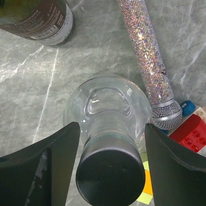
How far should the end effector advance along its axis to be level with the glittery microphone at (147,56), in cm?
About 15.1cm.
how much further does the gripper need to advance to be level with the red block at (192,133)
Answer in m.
0.059m.
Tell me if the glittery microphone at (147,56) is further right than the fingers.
Yep
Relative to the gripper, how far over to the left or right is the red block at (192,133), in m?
From here, 0.115m to the right.
